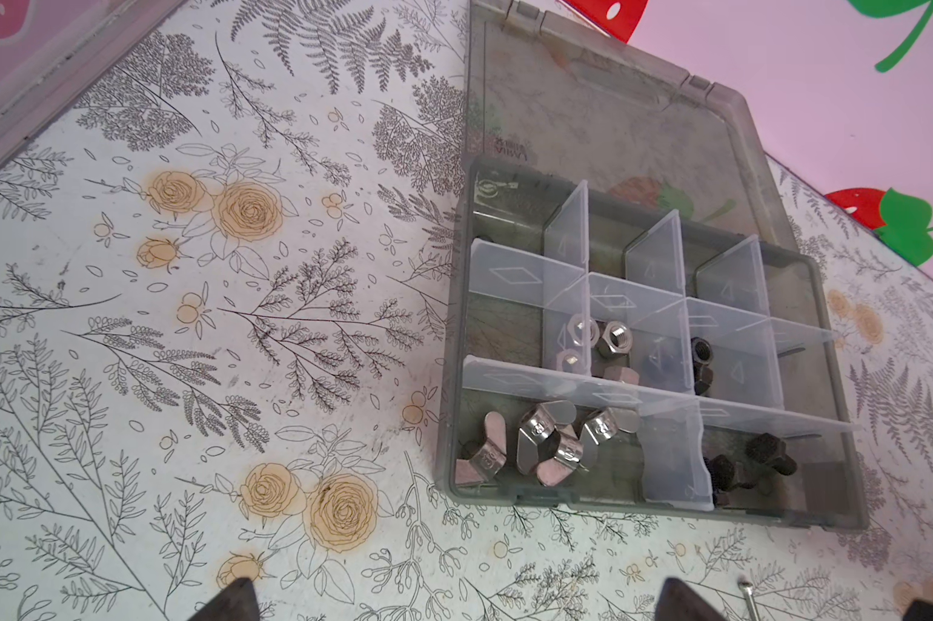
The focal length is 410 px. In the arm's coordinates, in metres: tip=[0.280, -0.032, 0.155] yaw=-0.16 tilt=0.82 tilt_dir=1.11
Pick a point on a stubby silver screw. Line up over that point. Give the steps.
Stubby silver screw: at (744, 583)
Where the gripper would land: (383, 541)
Error right in the image: about 0.253 m
Error up in the image: about -0.032 m
Image right, in the arm's axes = (cos(yaw), sin(yaw)) = (cos(-0.16), sin(-0.16)) = (0.987, -0.159)
Image up, in the arm's axes = (-sin(yaw), cos(yaw)) = (0.159, 0.987)
Move = error right * image right + error up * image up = 0.253 * (0.987, -0.159) + (-0.032) * (0.159, 0.987) = (0.245, -0.072) m
Goal = tip + move = (0.280, -0.032) + (0.245, -0.072) = (0.525, -0.104) m
Length of the move = sqrt(0.245^2 + (-0.072)^2) = 0.255 m
Lined up already (within 0.02 m)? 0.255 >= 0.02, so no
